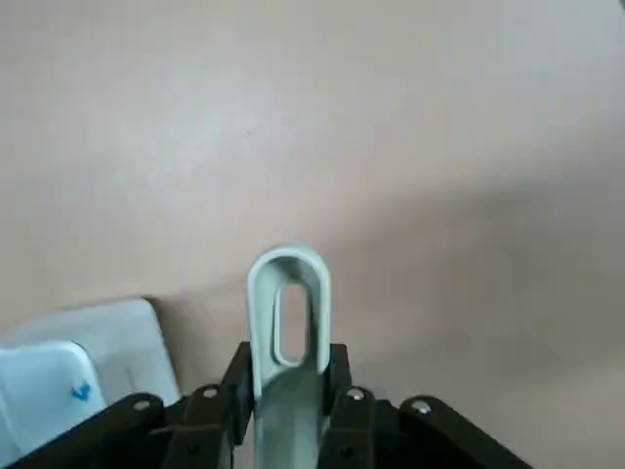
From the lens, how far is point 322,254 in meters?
0.392

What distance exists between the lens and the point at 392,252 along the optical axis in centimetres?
38.6

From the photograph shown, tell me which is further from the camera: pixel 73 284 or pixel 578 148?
pixel 73 284

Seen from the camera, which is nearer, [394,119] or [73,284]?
[394,119]

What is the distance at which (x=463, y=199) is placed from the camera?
369 mm

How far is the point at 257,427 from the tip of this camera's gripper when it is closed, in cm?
2.8

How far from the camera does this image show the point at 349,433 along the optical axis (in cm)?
8.5

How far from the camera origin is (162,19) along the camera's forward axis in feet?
1.179

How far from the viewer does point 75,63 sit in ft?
1.230

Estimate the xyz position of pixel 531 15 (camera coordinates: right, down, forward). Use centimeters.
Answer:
(19.2, -19.8, 33.2)

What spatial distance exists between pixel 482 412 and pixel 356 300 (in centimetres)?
19.0

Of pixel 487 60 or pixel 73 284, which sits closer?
pixel 487 60

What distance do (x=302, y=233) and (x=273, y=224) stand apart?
30 mm

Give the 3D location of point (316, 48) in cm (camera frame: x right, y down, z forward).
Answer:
(0.3, -17.9, 35.3)

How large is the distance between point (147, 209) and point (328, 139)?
20.3cm

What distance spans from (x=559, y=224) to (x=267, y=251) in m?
0.344

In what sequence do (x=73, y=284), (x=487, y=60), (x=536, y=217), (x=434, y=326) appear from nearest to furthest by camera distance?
1. (x=487, y=60)
2. (x=536, y=217)
3. (x=434, y=326)
4. (x=73, y=284)

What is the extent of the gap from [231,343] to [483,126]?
13.48 inches

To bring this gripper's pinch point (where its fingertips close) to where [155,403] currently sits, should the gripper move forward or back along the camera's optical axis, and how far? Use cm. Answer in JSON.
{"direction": "back", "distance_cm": 5.0}

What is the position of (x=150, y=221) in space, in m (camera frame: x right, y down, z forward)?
(-0.173, -0.020, 0.401)

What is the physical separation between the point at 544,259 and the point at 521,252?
0.023m

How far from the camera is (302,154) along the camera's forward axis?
373 millimetres

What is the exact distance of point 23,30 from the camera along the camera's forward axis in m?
0.373

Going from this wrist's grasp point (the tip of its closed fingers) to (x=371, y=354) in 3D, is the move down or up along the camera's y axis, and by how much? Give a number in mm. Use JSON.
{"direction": "down", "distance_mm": 73}

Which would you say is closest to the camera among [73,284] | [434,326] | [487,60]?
[487,60]

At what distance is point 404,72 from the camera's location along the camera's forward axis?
0.351m

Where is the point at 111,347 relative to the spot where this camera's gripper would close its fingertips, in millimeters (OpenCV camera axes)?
(-170, 44, 175)
